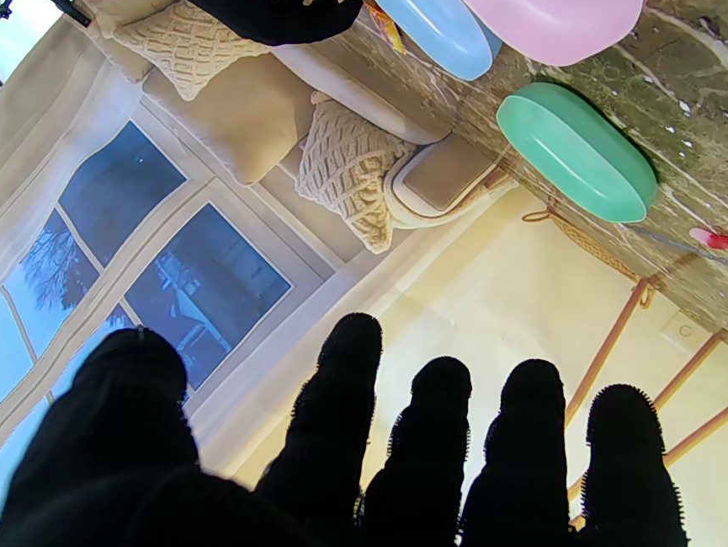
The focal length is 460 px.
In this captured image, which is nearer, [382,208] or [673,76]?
[673,76]

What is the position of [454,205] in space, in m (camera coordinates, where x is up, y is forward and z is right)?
(0.091, 0.618, 0.121)

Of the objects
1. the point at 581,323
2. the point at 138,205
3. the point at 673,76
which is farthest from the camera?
the point at 138,205

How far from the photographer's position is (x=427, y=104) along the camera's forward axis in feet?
2.02

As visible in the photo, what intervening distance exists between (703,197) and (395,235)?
0.39m

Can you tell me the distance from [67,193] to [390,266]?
0.65 metres

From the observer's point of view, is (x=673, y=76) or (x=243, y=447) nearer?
(x=673, y=76)

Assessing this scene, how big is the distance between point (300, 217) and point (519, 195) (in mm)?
316

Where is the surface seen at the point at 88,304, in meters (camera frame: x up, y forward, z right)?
(-0.053, 0.782, -0.465)

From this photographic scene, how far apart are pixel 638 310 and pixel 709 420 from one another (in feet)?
0.45

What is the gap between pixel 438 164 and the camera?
0.64 metres

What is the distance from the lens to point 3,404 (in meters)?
0.79

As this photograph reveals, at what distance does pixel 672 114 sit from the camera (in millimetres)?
236

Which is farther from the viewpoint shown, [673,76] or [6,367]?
[6,367]

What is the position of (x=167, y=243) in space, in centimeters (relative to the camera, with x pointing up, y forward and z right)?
(5.0, 76.5, -32.4)

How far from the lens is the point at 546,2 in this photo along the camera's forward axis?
222 mm

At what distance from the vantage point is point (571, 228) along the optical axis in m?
0.56

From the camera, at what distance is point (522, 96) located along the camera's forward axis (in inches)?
12.35

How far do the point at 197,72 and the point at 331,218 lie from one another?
391 mm

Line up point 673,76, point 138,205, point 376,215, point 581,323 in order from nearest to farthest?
point 673,76 < point 581,323 < point 376,215 < point 138,205

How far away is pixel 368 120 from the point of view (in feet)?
2.31

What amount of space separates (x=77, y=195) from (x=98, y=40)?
286 millimetres

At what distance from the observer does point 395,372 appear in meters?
0.57
